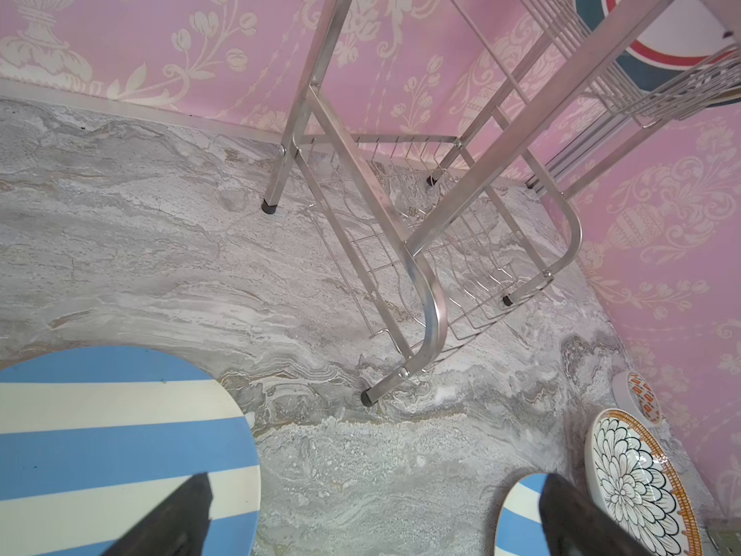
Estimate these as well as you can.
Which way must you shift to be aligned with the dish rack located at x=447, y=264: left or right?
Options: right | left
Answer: right
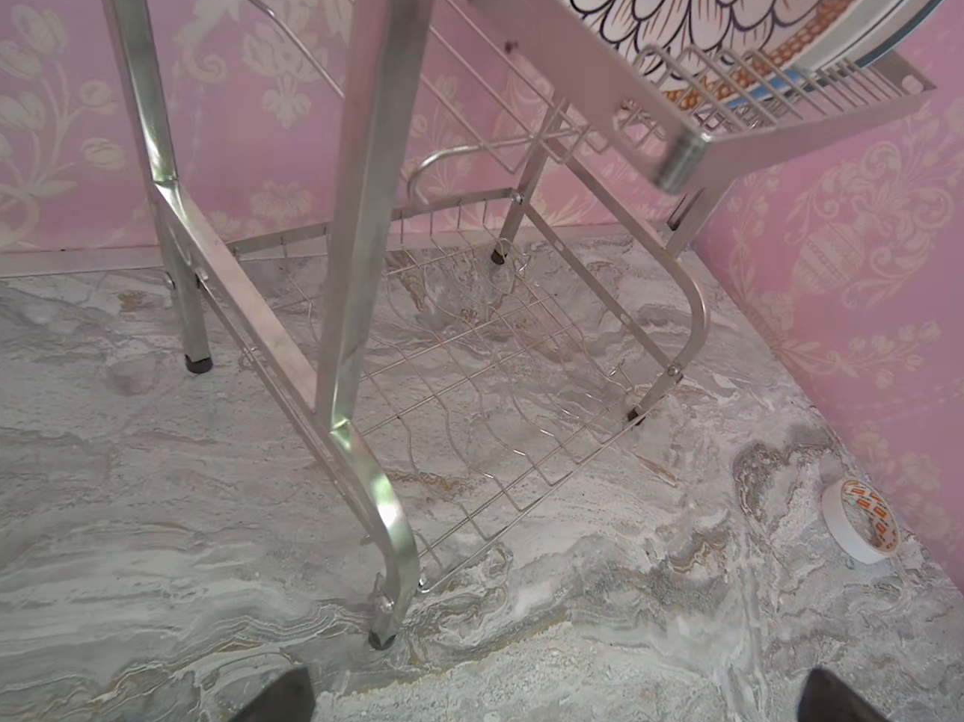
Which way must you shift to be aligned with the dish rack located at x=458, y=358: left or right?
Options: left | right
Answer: left
